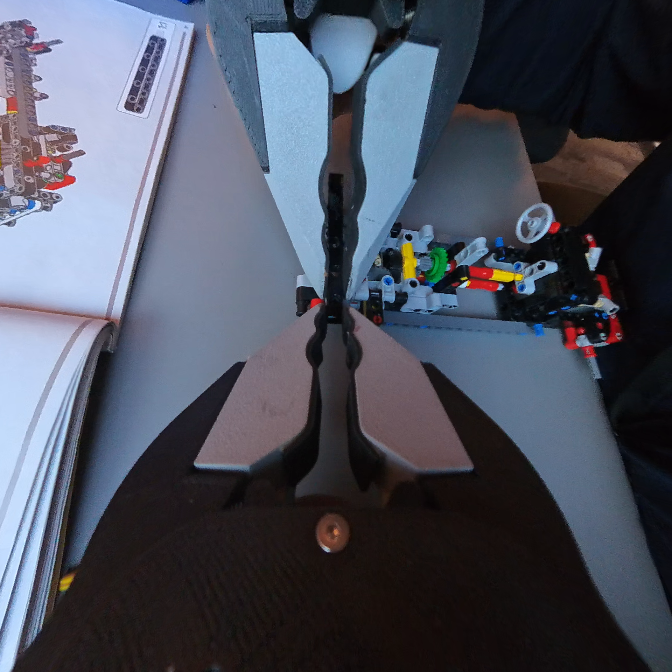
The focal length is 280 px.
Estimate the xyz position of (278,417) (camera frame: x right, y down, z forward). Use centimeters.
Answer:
(-1.6, 2.2, 7.6)

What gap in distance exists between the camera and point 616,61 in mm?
224

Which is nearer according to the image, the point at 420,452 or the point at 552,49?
the point at 420,452

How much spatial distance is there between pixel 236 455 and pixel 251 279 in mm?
123

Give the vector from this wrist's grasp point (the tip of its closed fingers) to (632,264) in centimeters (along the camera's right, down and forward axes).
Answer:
(21.5, -3.7, 5.2)

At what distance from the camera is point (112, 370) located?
5.26 inches

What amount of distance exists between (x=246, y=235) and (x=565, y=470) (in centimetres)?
25.5

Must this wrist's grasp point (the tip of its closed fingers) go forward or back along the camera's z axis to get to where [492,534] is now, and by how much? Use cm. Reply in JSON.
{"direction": "back", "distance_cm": 10.1}

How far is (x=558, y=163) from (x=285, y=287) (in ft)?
7.839

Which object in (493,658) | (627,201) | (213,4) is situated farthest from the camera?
(627,201)

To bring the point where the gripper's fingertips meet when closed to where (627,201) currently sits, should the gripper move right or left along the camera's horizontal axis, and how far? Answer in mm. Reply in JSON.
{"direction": "right", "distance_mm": 226}

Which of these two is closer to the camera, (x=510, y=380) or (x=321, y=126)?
(x=321, y=126)

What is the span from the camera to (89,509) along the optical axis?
0.115m

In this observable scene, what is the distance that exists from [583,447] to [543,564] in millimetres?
199

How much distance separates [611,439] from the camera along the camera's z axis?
0.201 metres

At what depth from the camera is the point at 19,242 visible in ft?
0.453

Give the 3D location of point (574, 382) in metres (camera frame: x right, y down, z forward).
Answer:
(0.179, 0.035, 0.211)

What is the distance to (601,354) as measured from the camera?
22.3cm

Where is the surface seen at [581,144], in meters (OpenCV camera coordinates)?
(1.698, -1.321, 1.947)

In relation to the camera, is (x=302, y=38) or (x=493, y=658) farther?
(x=302, y=38)

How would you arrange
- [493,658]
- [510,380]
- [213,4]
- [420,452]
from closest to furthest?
[493,658], [420,452], [213,4], [510,380]

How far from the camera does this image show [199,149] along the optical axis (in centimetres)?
19.1

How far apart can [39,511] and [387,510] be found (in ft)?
0.415

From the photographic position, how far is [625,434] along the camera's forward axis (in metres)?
0.197

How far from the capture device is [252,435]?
0.071 meters

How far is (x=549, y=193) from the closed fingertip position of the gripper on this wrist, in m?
0.350

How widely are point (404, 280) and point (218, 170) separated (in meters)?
0.144
